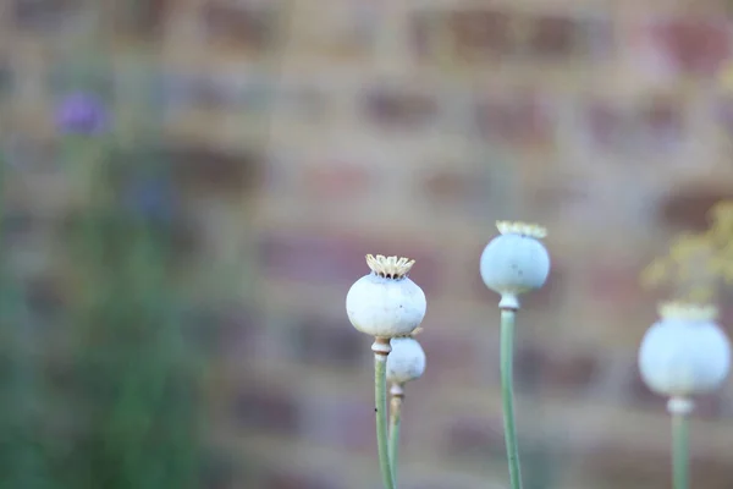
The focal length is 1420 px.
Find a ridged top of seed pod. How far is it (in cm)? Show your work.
Location: (688, 311)
Edges: (659, 309), (717, 313)
Span in pixels = sqrt((717 - 659)**2 + (313 - 309)**2) = 58 px
Real span ~ 3.0 cm
Depth = focal length * real span / span in pixels = 1420 * 3.0 / 58 = 73.4 cm
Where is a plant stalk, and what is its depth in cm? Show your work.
Location: (395, 426)
Edges: (395, 483), (397, 384)
Span in pixels = sqrt((397 - 395)**2 + (483 - 384)**2) = 99 px
Real span ~ 5.0 cm
Depth = focal length * real span / span in pixels = 1420 * 5.0 / 99 = 71.7 cm
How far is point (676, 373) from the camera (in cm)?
68.6
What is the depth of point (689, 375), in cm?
68.4
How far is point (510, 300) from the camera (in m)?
0.686
